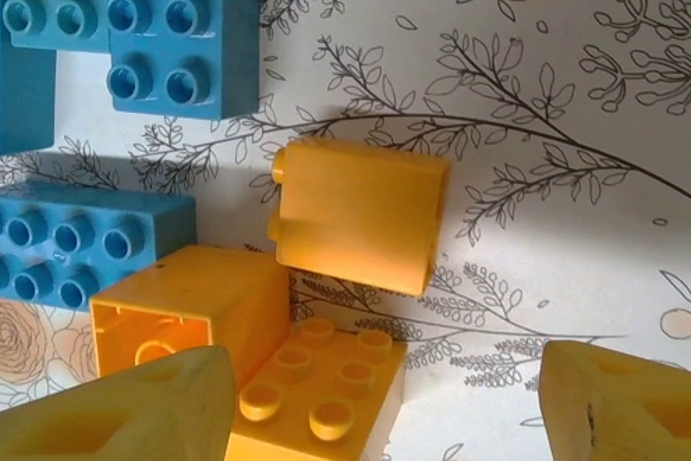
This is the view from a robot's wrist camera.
narrower than 10 cm, the orange-yellow brick near <355, 217>?
Yes
How far away does the yellow brick near <201, 294> sit from the point where this was shot? Measure in centimeters.
Around 12.3 cm
Looking at this photo, what's the depth of the orange-yellow brick near <355, 217>? Measure in centimeters.
Around 12.9 cm
